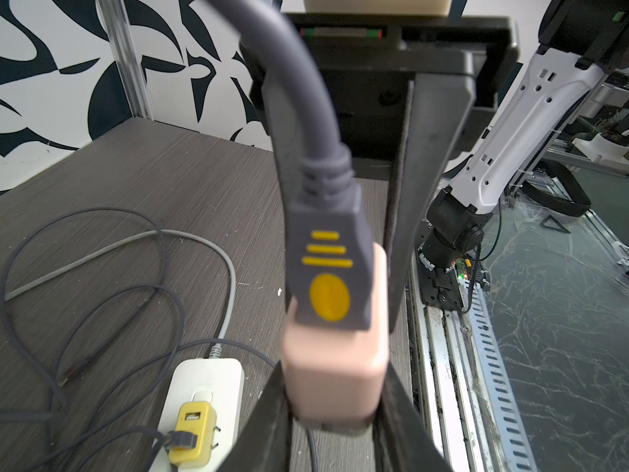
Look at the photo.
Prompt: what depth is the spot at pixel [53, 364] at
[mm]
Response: Roughly 318 millimetres.

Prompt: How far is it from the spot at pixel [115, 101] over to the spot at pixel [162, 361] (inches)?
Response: 26.6 inches or so.

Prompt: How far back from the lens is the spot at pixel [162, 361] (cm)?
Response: About 33.7 centimetres from the camera.

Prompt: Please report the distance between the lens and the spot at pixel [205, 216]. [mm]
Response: About 514 millimetres.

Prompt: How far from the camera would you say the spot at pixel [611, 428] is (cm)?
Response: The depth is 35.2 centimetres.

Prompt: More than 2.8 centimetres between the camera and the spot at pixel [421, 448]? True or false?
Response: true

